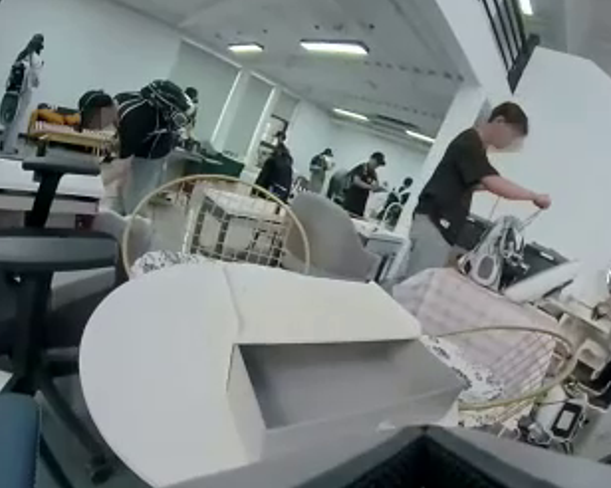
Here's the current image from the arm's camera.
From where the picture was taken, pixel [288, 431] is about 7.9 inches away.
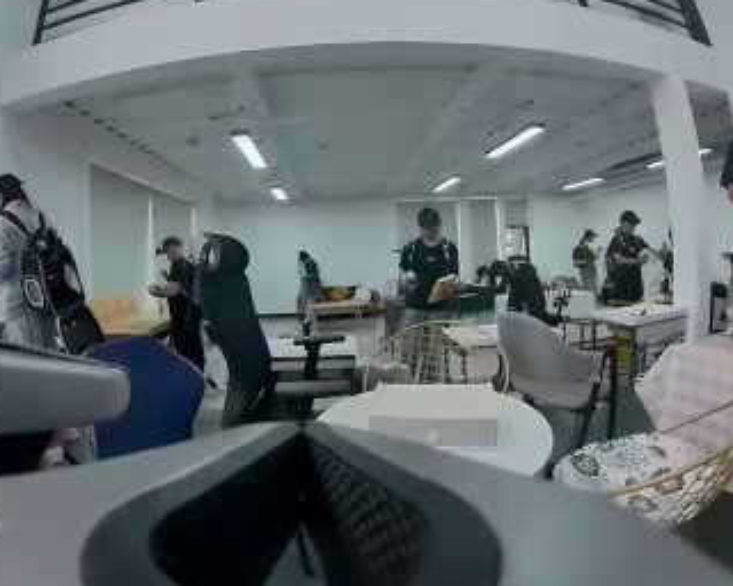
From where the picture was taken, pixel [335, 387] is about 41.6 inches away.
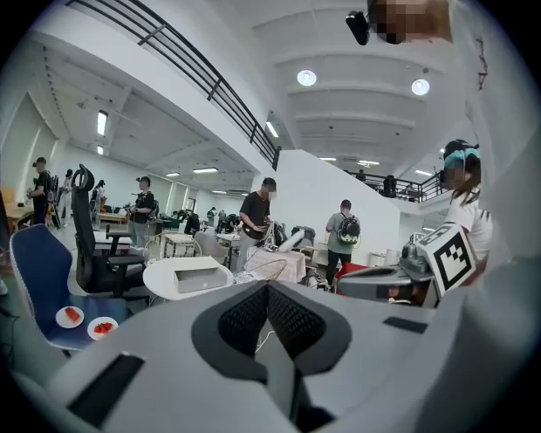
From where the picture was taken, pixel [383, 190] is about 186.6 inches away.
